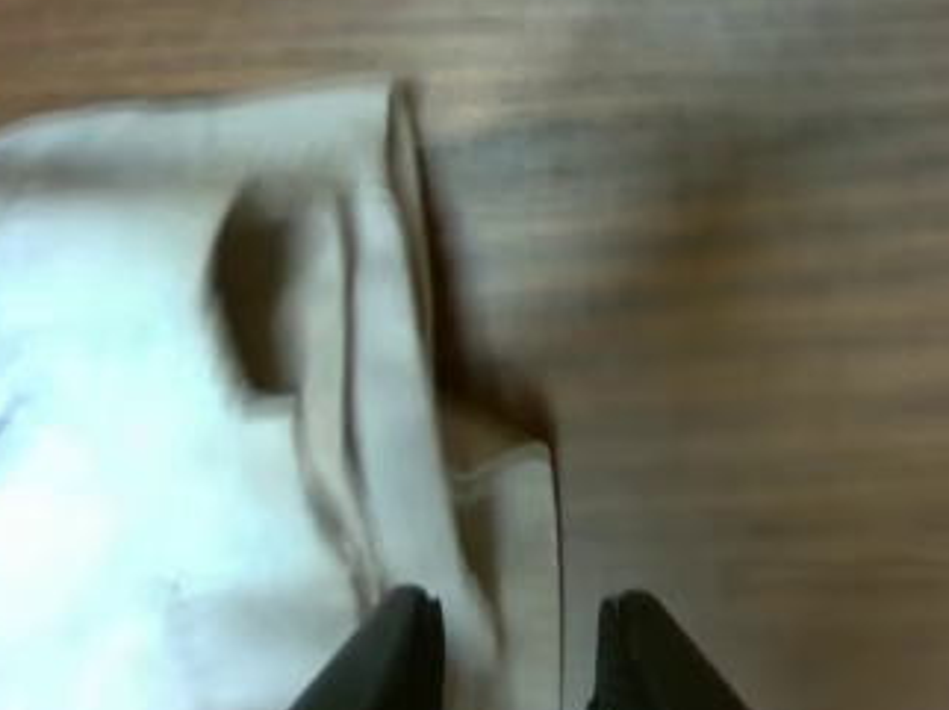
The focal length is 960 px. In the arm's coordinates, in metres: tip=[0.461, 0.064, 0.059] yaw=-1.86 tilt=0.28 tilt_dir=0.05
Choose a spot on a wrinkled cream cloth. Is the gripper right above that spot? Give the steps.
Wrinkled cream cloth: at (30, 461)
Spot straight below the gripper: (555, 442)
Offset right in the picture ≈ -0.087 m
Offset up in the picture ≈ -0.005 m
Picture right, in the arm's axes = (cos(yaw), sin(yaw)) = (cos(-1.86), sin(-1.86)) = (-0.285, -0.958)
Picture up, in the arm's axes = (-sin(yaw), cos(yaw)) = (0.958, -0.285)
Move = offset right · picture right + offset up · picture up = -0.087 · (-0.285, -0.958) + (-0.005) · (0.958, -0.285) = (0.020, 0.085) m
Target = tip + move = (0.461, 0.064) + (0.020, 0.085) = (0.481, 0.149) m
Distance to move = √(0.020² + 0.085²) = 0.087 m
Lined up (within 0.02 m)? 0.087 ≥ 0.02, so no
